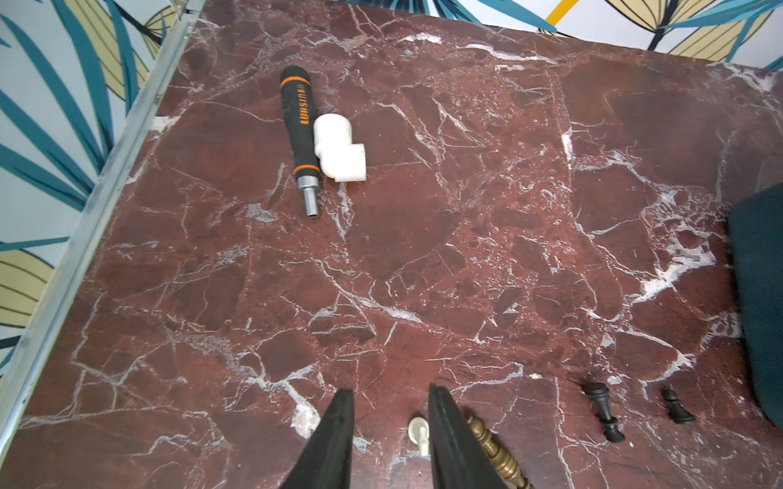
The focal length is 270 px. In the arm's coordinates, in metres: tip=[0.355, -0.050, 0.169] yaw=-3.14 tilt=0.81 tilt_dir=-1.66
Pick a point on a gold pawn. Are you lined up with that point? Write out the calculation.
Gold pawn: pixel (501, 459)
Going straight down, the gripper lands at: (373, 365)
Gap right in the image ≈ 0.101 m
Gap up in the image ≈ -0.064 m
Image right, in the arm's axes = (cos(yaw), sin(yaw)) = (cos(-3.14), sin(-3.14)) = (-1.000, -0.002)
Image up, in the arm's axes = (-sin(yaw), cos(yaw)) = (0.002, -1.000)
Move = gap right × image right + gap up × image up = 0.101 × (-1.000, -0.002) + (-0.064) × (0.002, -1.000) = (-0.101, 0.064) m
Goal = tip + move = (0.355, -0.050) + (-0.101, 0.064) = (0.254, 0.014) m
Distance to move = √((-0.101)² + 0.064²) = 0.120 m
Lined up (within 0.02 m)? 0.120 ≥ 0.02, so no
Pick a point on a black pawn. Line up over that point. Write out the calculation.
Black pawn: pixel (596, 389)
Going straight down, the gripper lands at: (373, 365)
Gap right in the image ≈ 0.189 m
Gap up in the image ≈ -0.018 m
Image right, in the arm's axes = (cos(yaw), sin(yaw)) = (cos(-3.14), sin(-3.14)) = (-1.000, -0.002)
Image up, in the arm's axes = (-sin(yaw), cos(yaw)) = (0.002, -1.000)
Move = gap right × image right + gap up × image up = 0.189 × (-1.000, -0.002) + (-0.018) × (0.002, -1.000) = (-0.189, 0.018) m
Goal = tip + move = (0.355, -0.050) + (-0.189, 0.018) = (0.166, -0.032) m
Distance to move = √((-0.189)² + 0.018²) = 0.190 m
Lined up already (within 0.02 m)? 0.190 ≥ 0.02, so no
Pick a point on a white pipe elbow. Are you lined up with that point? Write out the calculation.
White pipe elbow: pixel (341, 155)
Going straight down, the gripper lands at: (373, 365)
Gap right in the image ≈ -0.035 m
Gap up in the image ≈ 0.176 m
Image right, in the arm's axes = (cos(yaw), sin(yaw)) = (cos(-3.14), sin(-3.14)) = (-1.000, -0.002)
Image up, in the arm's axes = (-sin(yaw), cos(yaw)) = (0.002, -1.000)
Move = gap right × image right + gap up × image up = -0.035 × (-1.000, -0.002) + 0.176 × (0.002, -1.000) = (0.035, -0.176) m
Goal = tip + move = (0.355, -0.050) + (0.035, -0.176) = (0.390, -0.226) m
Distance to move = √(0.035² + (-0.176)²) = 0.179 m
Lined up (within 0.02 m)? 0.179 ≥ 0.02, so no
